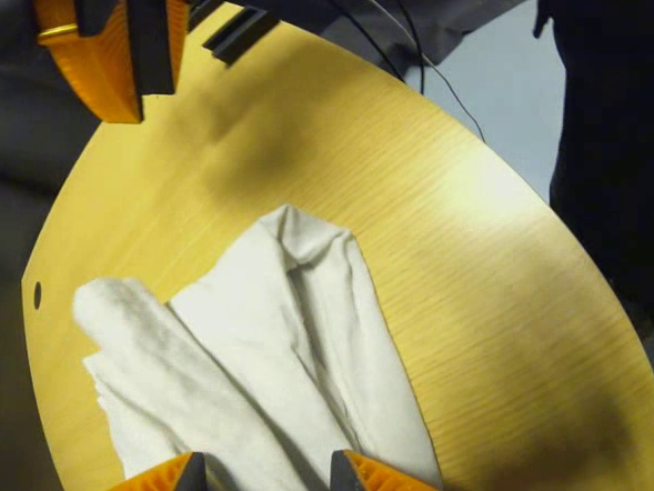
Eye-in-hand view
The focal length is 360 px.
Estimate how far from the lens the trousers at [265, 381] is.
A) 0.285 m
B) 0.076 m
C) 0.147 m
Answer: C
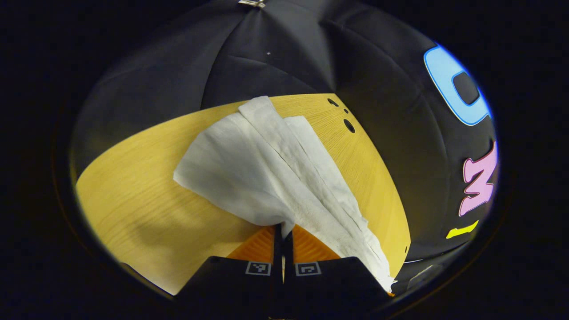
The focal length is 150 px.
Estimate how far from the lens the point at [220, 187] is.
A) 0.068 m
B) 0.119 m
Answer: B
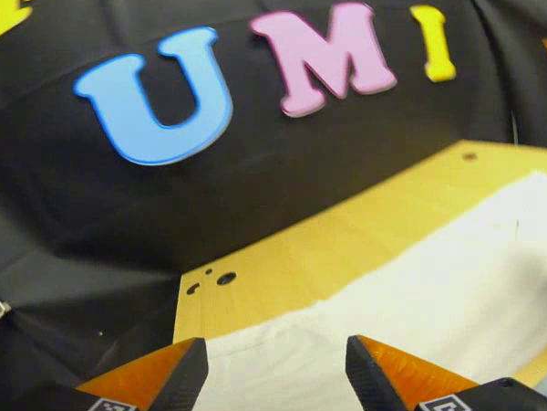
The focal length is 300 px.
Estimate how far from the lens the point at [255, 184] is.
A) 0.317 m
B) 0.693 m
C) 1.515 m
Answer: B
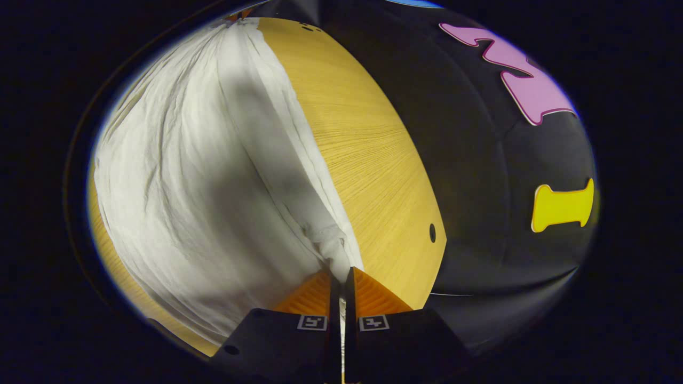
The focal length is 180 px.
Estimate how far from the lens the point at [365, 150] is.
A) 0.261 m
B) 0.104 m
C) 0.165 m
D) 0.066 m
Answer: A
